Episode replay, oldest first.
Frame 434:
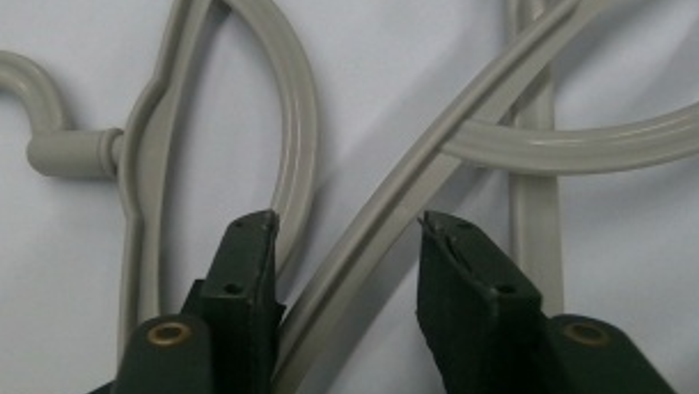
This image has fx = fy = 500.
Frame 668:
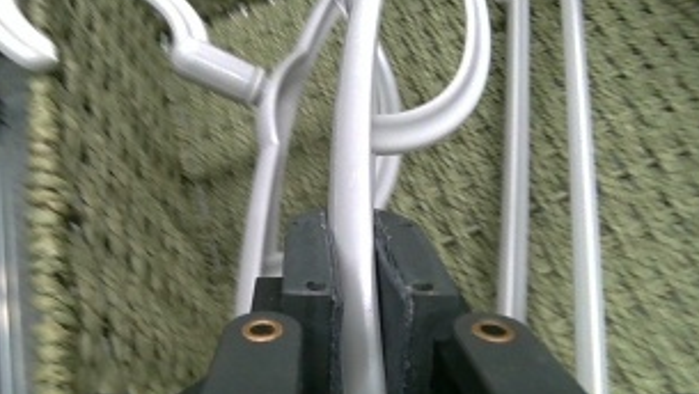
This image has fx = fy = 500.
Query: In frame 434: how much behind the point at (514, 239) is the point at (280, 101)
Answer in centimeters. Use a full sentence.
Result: The depth offset of the point at (280, 101) relative to the point at (514, 239) is 3.9 cm.
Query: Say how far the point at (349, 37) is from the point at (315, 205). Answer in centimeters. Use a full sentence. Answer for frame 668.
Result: The real-world distance between the point at (349, 37) and the point at (315, 205) is approximately 10.6 cm.
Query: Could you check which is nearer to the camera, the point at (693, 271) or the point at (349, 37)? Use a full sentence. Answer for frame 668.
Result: Looking at the point at (693, 271) and the point at (349, 37), the camera sits closer to the point at (349, 37).
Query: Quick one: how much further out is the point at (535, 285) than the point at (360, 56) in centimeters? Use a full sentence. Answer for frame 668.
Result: The camera's distance to the point at (535, 285) is greater than its distance to the point at (360, 56) by 7.3 cm.
